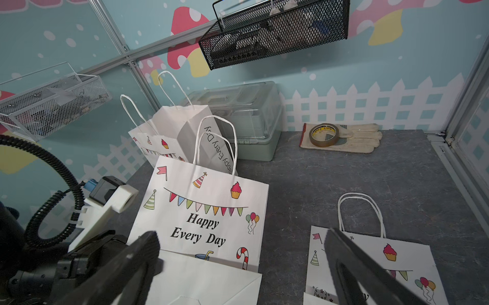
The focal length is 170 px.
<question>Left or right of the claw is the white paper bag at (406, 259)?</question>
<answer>Right.</answer>
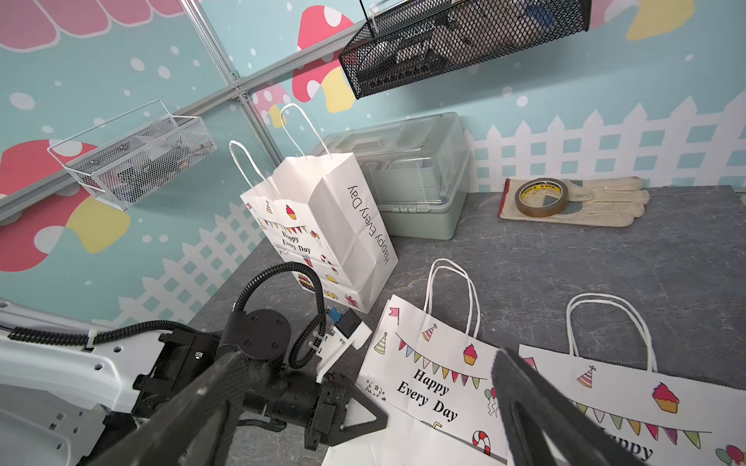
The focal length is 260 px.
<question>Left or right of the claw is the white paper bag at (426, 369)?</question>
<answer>Right.</answer>
